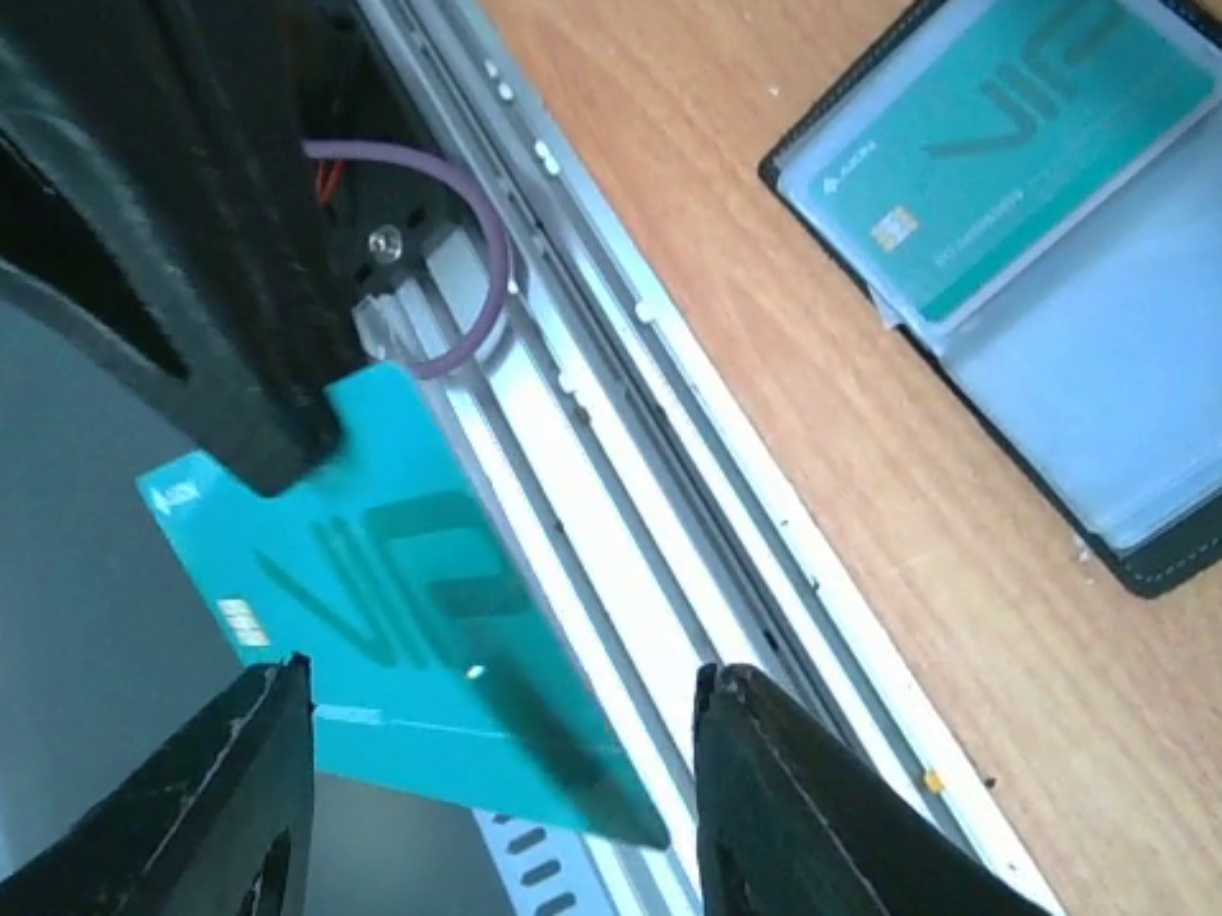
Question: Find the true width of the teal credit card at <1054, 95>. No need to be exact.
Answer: Probably around 6 cm.

